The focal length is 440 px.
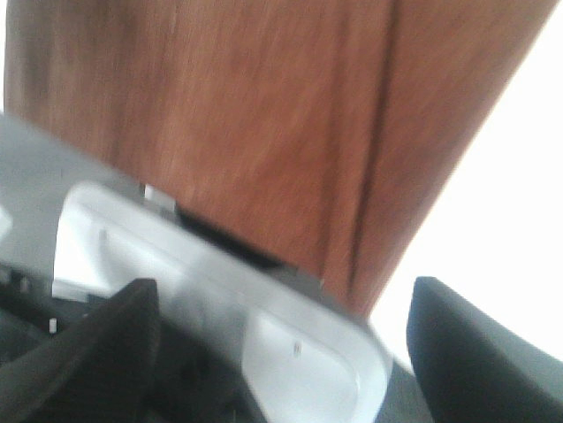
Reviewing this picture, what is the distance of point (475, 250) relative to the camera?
16.8cm

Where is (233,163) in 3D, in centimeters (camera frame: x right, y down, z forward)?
(-2.2, -2.2, 20.3)

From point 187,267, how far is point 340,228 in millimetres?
326

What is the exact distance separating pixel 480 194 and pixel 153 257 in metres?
0.40

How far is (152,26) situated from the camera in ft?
0.66

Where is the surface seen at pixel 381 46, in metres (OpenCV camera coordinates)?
(0.036, -0.060, 0.160)

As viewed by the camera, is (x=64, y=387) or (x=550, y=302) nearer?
(x=64, y=387)

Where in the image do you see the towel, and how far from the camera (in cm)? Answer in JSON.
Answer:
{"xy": [264, 114], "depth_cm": 18.9}

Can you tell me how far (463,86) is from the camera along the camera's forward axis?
15.2cm

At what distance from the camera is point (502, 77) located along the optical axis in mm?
149

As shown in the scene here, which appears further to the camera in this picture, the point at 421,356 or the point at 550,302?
the point at 550,302

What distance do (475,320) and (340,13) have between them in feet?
0.39

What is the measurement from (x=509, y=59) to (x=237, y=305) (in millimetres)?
376

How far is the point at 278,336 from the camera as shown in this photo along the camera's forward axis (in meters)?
0.46

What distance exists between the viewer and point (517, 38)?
14.4cm

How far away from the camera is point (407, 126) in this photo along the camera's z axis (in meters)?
0.16

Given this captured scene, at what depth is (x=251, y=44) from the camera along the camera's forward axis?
18.2cm

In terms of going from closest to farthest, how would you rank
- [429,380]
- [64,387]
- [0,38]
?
[64,387]
[429,380]
[0,38]
